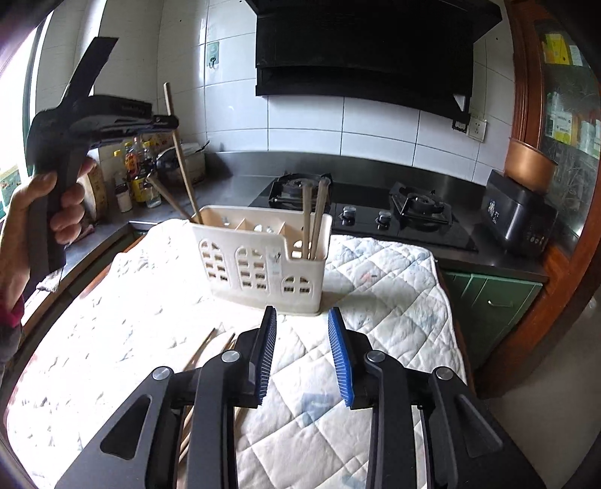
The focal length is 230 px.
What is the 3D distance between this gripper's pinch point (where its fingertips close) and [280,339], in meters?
0.207

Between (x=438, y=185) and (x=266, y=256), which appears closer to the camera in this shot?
(x=266, y=256)

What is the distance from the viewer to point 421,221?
69.5 cm

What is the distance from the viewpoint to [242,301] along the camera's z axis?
358 millimetres

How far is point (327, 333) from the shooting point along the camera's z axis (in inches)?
12.84

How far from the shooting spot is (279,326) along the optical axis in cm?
33.6

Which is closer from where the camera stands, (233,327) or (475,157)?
(233,327)

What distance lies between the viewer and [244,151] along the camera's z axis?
1.004 m

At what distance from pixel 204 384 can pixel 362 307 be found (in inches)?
13.25

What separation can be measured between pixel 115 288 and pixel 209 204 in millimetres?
474

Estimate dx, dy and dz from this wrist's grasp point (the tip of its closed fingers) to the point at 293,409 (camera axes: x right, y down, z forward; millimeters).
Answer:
(-8, 144, 101)

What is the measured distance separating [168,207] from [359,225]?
680 millimetres

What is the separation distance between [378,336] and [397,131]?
884 mm

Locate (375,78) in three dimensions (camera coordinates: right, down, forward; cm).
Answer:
(29.4, -68.7, 66.3)

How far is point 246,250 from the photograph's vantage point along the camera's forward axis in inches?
11.56

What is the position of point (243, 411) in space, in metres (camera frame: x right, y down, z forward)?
(-0.067, 0.183, 0.223)

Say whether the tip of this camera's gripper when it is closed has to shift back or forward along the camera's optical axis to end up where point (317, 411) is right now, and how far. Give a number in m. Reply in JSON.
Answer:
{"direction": "forward", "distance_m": 0.099}

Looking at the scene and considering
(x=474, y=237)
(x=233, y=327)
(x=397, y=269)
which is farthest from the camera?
(x=474, y=237)

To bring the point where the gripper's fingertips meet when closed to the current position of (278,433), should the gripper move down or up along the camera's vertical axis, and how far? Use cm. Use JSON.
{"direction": "down", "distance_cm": 16.3}

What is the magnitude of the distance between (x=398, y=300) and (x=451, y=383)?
1.136ft

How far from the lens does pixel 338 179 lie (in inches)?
38.87

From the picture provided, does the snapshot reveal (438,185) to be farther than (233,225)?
Yes

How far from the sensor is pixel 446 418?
44 mm

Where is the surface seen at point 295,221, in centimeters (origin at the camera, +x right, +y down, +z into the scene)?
(-0.6, -5.0, 32.8)

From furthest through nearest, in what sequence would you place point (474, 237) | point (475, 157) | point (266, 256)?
point (475, 157) > point (474, 237) > point (266, 256)

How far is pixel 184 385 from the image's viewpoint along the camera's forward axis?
63 mm

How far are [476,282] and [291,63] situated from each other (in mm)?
1011
